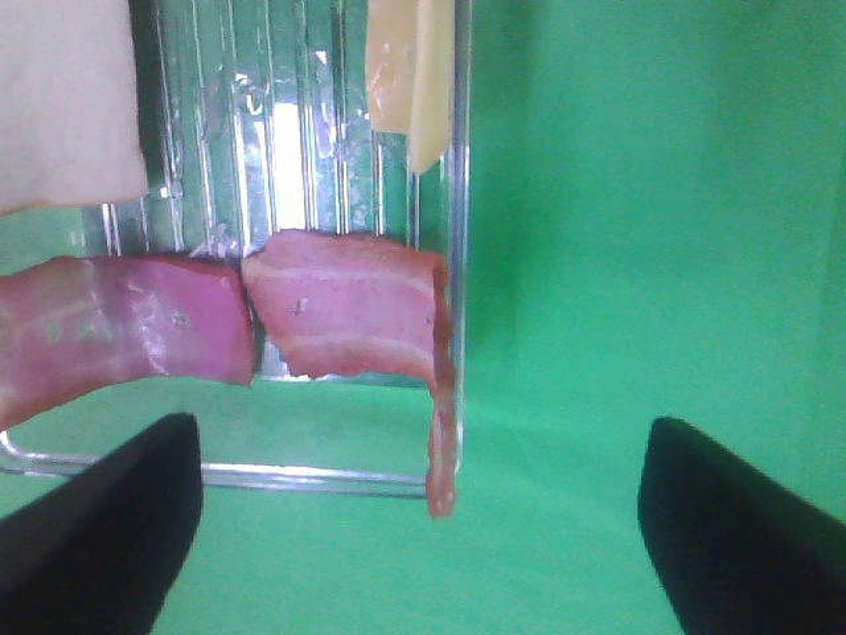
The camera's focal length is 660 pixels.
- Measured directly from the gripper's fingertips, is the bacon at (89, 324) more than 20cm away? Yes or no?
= No
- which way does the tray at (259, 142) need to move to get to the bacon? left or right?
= left
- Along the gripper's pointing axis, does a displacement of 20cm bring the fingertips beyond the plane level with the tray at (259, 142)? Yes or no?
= Yes
